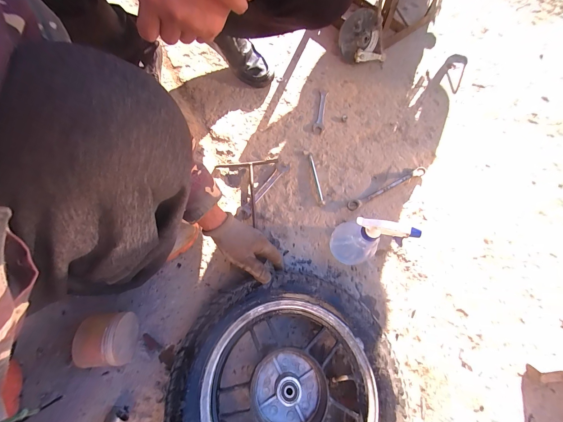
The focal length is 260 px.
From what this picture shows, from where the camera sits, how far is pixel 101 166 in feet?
0.485

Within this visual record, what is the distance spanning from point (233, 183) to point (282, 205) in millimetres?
132

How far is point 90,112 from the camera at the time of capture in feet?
0.461

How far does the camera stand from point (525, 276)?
0.547 metres

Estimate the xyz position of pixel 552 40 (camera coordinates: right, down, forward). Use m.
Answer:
(0.870, -0.548, 0.830)

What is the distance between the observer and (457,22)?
0.823 meters

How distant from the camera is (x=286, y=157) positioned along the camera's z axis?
650 mm

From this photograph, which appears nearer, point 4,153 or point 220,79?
point 4,153

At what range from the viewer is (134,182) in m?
0.166

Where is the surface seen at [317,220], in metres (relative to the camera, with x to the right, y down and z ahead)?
(0.082, 0.021, 0.583)

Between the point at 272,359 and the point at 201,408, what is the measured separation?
0.128 m

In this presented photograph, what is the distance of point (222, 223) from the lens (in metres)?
0.432

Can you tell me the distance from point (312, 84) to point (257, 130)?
8.74 inches

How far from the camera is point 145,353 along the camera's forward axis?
472 mm

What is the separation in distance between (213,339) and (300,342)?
16.5 cm

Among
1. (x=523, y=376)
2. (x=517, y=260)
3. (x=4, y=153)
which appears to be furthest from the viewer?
(x=517, y=260)

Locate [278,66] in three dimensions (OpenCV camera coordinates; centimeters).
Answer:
(-0.9, -43.4, 76.6)

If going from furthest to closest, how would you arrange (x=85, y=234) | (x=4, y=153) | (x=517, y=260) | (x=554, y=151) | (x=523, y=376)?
1. (x=554, y=151)
2. (x=517, y=260)
3. (x=523, y=376)
4. (x=85, y=234)
5. (x=4, y=153)

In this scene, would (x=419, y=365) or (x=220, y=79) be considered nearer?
(x=419, y=365)

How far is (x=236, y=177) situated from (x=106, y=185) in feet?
1.542

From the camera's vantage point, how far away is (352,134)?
2.217 feet

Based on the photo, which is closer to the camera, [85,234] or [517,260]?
[85,234]

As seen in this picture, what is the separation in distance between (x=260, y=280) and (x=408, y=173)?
0.439 metres
